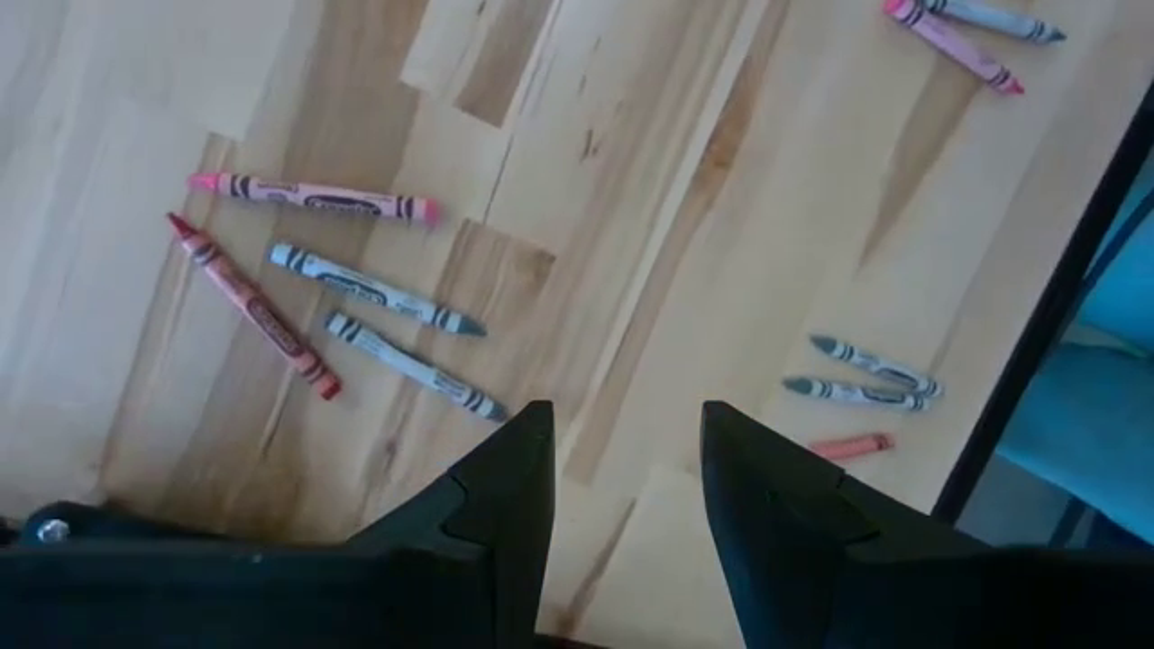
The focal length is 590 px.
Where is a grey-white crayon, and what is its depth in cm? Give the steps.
Location: (291, 255)
Opposite edges: (271, 248), (479, 334)
Apparent span = √((479 - 271)² + (334 - 248)²) = 225 px
True span ≈ 8.9 cm
Distance = focal length × true span / apparent span = 590 × 8.9 / 225 = 23.3 cm
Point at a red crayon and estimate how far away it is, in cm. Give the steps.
Location: (206, 253)
Opposite edges: (169, 214), (335, 394)
Apparent span = √((335 - 169)² + (394 - 214)²) = 245 px
True span ≈ 9.3 cm
Distance = focal length × true span / apparent span = 590 × 9.3 / 245 = 22.4 cm
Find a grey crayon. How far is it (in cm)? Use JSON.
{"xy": [839, 350], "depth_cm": 30.8}
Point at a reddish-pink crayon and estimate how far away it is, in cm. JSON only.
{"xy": [927, 26], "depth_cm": 27.8}
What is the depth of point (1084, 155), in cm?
32.2
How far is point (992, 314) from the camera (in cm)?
32.9
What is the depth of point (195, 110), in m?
0.218
